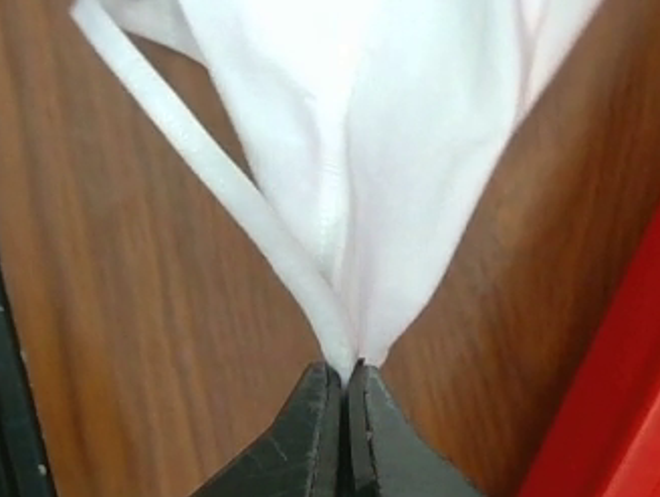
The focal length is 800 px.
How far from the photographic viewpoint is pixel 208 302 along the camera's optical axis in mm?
262

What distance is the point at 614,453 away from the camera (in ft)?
0.637

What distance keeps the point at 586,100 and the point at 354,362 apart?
147 millimetres

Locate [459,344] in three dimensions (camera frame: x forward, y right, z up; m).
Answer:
(0.266, 0.044, -0.032)

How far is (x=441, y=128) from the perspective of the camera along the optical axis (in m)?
0.214

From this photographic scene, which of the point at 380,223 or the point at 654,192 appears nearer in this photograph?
the point at 380,223

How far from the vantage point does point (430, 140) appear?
214 mm

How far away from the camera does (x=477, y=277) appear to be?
0.260 meters

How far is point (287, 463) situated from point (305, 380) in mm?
38

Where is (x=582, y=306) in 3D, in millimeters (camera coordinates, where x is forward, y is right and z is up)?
(263, 85, -19)

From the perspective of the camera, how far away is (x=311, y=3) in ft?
0.708

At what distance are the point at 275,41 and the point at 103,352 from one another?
12.0cm

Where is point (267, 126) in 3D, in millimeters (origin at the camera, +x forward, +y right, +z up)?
(208, -16, 31)

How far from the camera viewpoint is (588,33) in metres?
0.241

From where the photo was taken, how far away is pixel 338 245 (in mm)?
183

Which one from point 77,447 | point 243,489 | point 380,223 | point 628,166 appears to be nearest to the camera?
point 243,489

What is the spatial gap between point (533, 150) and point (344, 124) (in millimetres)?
71

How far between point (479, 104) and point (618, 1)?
6.3 cm

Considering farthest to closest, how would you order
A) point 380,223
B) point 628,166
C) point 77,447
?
point 77,447 → point 628,166 → point 380,223

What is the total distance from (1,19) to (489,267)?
0.168 meters

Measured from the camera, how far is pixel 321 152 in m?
0.204

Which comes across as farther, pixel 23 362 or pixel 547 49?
pixel 23 362

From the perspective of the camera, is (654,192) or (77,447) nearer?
(654,192)
